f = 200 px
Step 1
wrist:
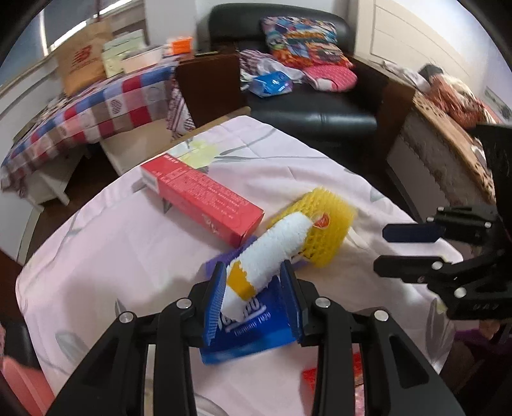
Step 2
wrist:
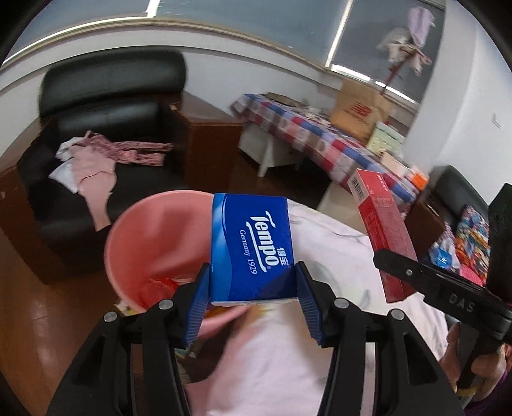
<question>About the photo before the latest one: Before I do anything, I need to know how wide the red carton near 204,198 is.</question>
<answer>~1.7 inches.</answer>
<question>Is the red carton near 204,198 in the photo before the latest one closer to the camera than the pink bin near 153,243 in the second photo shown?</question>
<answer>Yep.</answer>
